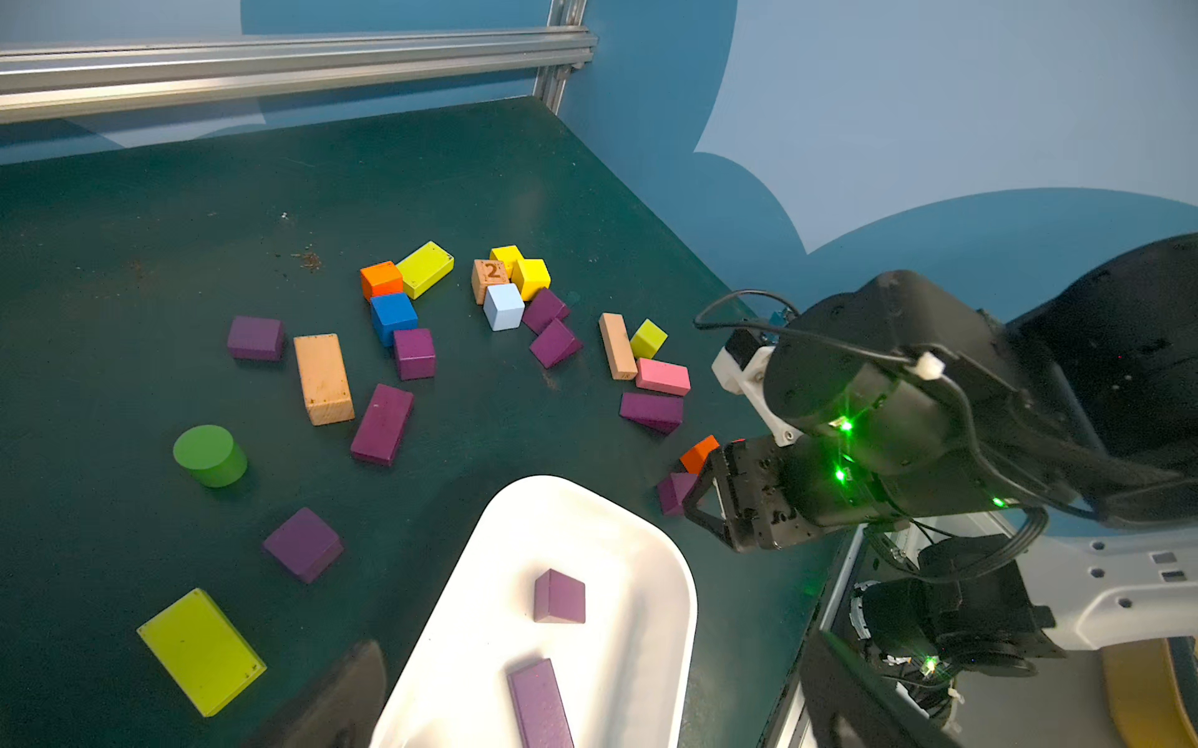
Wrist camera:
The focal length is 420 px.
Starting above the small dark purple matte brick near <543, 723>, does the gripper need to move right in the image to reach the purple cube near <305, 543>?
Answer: no
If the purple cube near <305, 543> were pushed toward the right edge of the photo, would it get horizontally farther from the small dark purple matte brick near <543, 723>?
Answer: no
